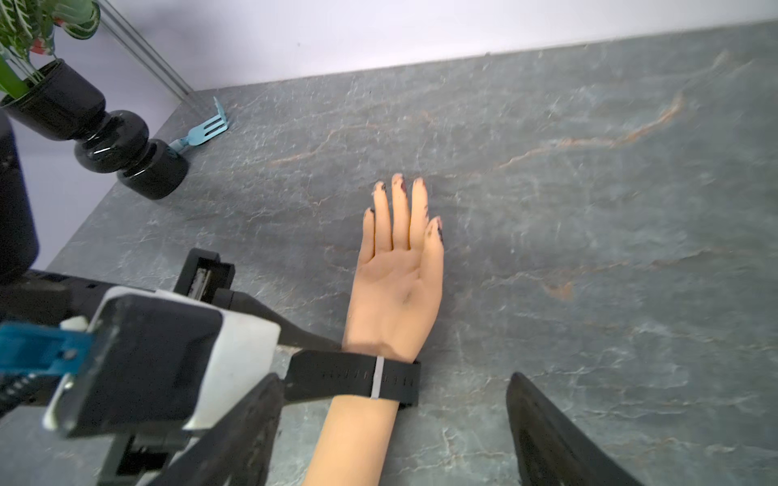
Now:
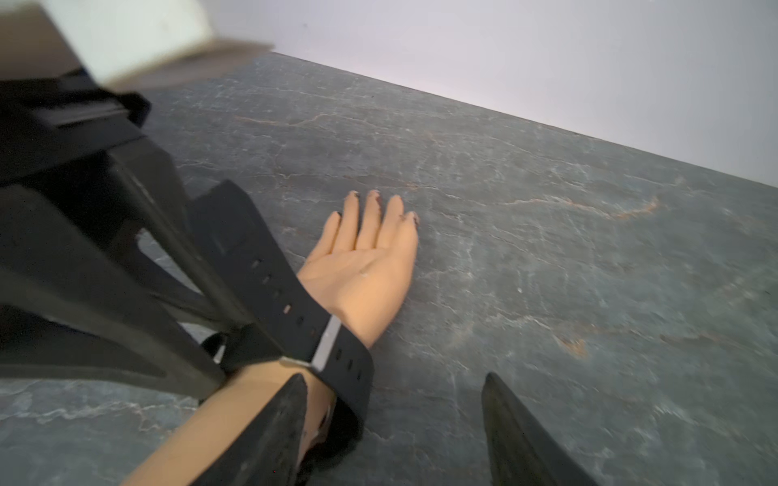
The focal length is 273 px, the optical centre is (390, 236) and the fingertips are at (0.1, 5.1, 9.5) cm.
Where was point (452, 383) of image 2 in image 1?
[457, 338]
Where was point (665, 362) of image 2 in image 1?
[653, 286]
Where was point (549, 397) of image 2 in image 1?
[535, 336]
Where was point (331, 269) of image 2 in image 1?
[376, 278]
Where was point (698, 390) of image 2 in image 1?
[685, 305]
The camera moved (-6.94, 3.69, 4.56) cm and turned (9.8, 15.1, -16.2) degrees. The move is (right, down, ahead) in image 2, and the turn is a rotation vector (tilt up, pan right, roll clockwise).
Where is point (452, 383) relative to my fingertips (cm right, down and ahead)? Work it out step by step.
In image 1: (457, 338)
Lens distortion: small
Without the rotation = (457, 338) rotated by (-9.8, -15.1, 16.2) degrees = (347, 399)
Shift in x = 347 − 452 = -105 px
Pixels from centre = 347 − 390 = -43 px
Depth = (focal length × move right − pixels from centre × move ahead) ÷ shift = (273 × (-6.94) − (-43) × 4.56) ÷ (-105) = (-1894.62 − (-196.08)) ÷ (-105) = -1698.54 ÷ (-105) = 16.2 cm
Right of the camera ≈ 3.6 cm
Down from the camera ≈ 8.2 cm
Offset = (right, down, depth) − fingertips = (3.6, 8.2, 16.2) − (0.1, 5.1, 9.5) = (3.5, 3.1, 6.7) cm
Between the fingers? no
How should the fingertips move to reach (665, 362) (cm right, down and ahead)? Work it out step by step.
In image 1: (653, 286)
Lens distortion: small
Without the rotation = (653, 286) rotated by (-9.8, -15.1, 16.2) degrees = (526, 377)
Shift in x = 526 − 665 = -139 px
Pixels from centre = 526 − 390 = 136 px
Depth = (focal length × move right − pixels from centre × move ahead) ÷ shift = (273 × (-6.94) − 136 × 4.56) ÷ (-139) = (-1894.62 − 620.16) ÷ (-139) = -2514.78 ÷ (-139) = 18.1 cm
Right of the camera ≈ 18.3 cm
Down from the camera ≈ 7.9 cm
Offset = (right, down, depth) − fingertips = (18.3, 7.9, 18.1) − (0.1, 5.1, 9.5) = (18.2, 2.8, 8.6) cm
Between the fingers? no
